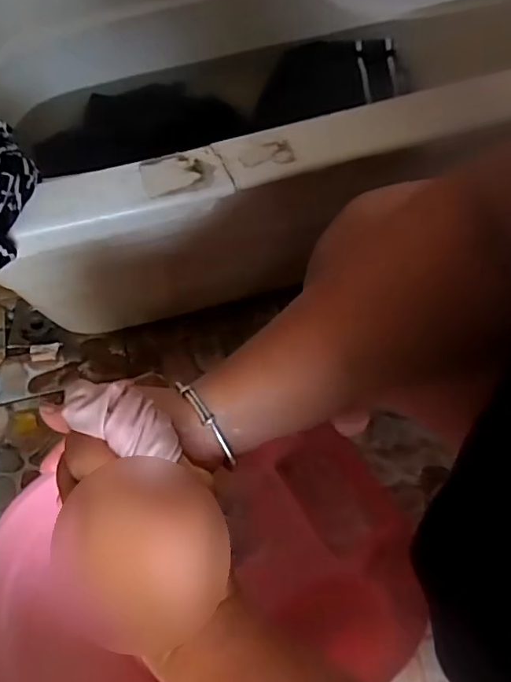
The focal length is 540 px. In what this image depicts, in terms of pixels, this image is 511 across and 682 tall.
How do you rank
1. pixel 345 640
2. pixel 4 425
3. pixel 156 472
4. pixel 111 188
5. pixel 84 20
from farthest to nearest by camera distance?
1. pixel 84 20
2. pixel 4 425
3. pixel 345 640
4. pixel 111 188
5. pixel 156 472

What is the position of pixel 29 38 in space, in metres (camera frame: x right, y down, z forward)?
(-0.396, -0.526, 0.884)

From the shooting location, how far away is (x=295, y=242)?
0.72m

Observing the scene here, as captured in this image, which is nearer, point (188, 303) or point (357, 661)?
point (357, 661)

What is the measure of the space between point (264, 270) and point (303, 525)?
34.2 centimetres

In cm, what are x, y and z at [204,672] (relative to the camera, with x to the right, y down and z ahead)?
(-2.3, 13.8, 22.6)

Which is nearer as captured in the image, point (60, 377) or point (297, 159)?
point (297, 159)

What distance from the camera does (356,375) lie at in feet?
1.15

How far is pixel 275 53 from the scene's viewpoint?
1.06 meters

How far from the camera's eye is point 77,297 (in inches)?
27.08

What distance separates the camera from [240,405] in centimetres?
34.8

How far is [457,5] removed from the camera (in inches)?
45.74

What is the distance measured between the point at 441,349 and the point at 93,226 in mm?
319

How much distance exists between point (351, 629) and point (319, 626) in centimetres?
3.0

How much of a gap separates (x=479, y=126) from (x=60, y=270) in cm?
47.2

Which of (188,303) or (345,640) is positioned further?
(188,303)

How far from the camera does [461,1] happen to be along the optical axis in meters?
1.17

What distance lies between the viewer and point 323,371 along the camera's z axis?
1.139 feet

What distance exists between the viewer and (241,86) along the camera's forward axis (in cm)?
101.9

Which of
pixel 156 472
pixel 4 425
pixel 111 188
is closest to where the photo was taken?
pixel 156 472

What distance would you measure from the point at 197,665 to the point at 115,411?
0.387 feet

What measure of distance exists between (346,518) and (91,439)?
21.43 inches

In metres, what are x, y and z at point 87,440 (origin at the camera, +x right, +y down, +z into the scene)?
(-0.088, 0.052, 0.269)
